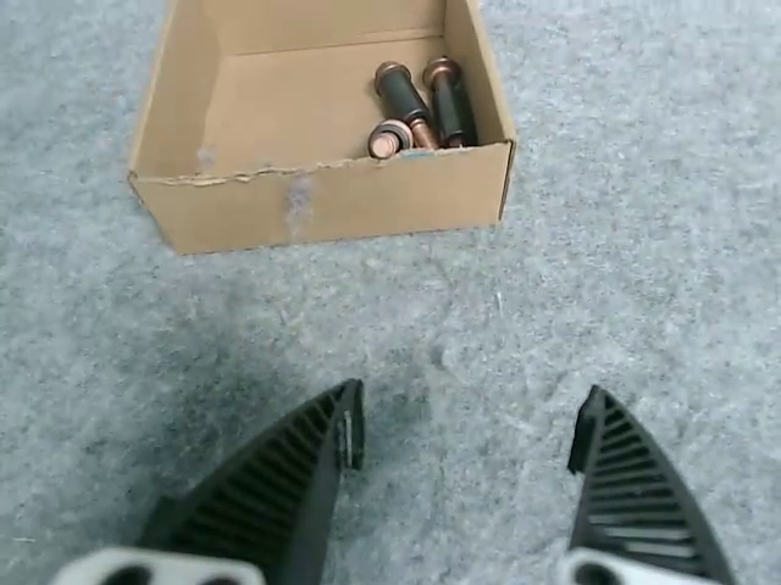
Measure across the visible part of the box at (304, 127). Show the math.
True size ~ 15.0 cm
Edges: (138, 127), (514, 127)
Apparent size = 514 - 138 = 376 px
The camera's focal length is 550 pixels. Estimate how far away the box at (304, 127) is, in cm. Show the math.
Distance = focal length * true size / apparent size = 550 * 15.0 / 376 = 21.9 cm
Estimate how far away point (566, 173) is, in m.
0.270
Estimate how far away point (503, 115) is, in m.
0.221
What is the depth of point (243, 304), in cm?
23.5
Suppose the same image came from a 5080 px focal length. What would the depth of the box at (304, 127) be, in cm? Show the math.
Distance = focal length * true size / apparent size = 5080 * 15.0 / 376 = 202.7 cm
